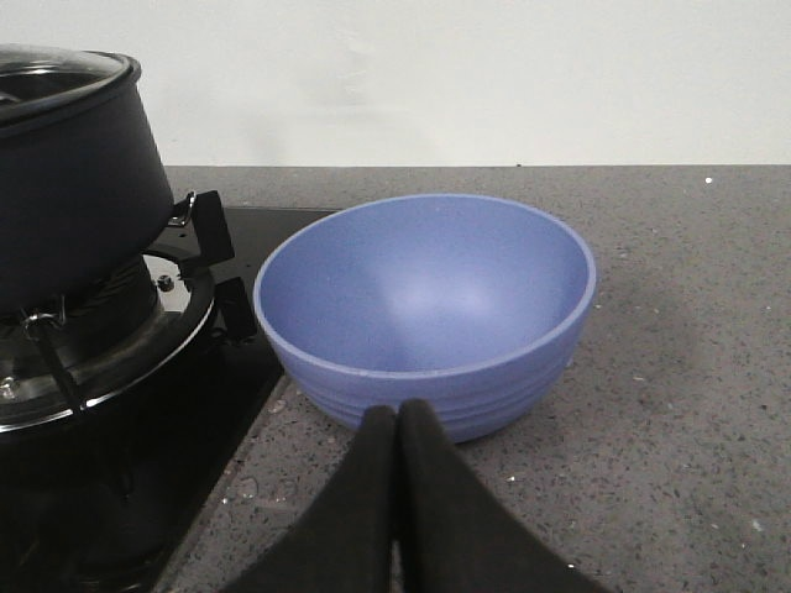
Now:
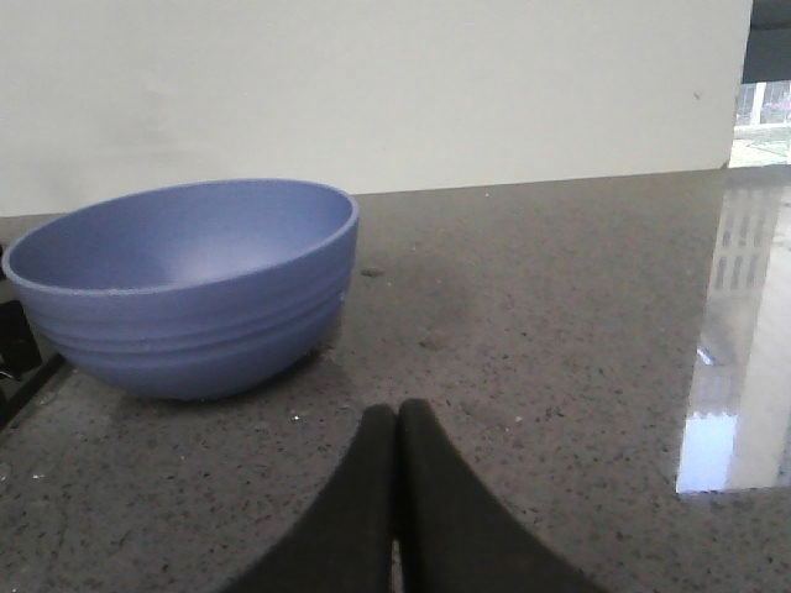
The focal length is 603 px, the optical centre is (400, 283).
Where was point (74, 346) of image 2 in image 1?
[318, 399]
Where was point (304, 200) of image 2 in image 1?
[524, 226]
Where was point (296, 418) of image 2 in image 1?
[511, 479]
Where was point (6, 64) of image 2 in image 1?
[222, 22]
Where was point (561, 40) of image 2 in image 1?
out of view
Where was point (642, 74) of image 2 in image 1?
out of view
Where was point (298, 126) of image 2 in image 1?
[498, 89]
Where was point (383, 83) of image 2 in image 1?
[601, 43]
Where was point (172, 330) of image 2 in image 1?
hidden
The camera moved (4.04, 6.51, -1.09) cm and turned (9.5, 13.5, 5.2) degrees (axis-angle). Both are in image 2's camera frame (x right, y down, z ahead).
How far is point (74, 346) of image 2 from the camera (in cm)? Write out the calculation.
In image 1: (318, 399)
Lens distortion: small
Corrected for the turn = (318, 399) rotated by (-9.5, -13.5, -5.2) degrees = (175, 533)
Disparity in y = 533 − 346 = 187 px
Pixels from centre = 533 − 283 = 250 px
Depth = (focal length × move down − pixels from centre × move ahead) ÷ disparity = (603 × 6.51 − 250 × (-1.09)) ÷ 187 = (3925.53 − (-272.5)) ÷ 187 = 4198.03 ÷ 187 = 22.4 cm
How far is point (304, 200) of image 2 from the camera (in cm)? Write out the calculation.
In image 1: (524, 226)
Lens distortion: small
Corrected for the turn = (524, 226) rotated by (-9.5, -13.5, -5.2) degrees = (379, 322)
Disparity in y = 322 − 200 = 122 px
Pixels from centre = 322 − 283 = 39 px
Depth = (focal length × move down − pixels from centre × move ahead) ÷ disparity = (603 × 6.51 − 39 × (-1.09)) ÷ 122 = (3925.53 − (-42.51)) ÷ 122 = 3968.04 ÷ 122 = 32.5 cm
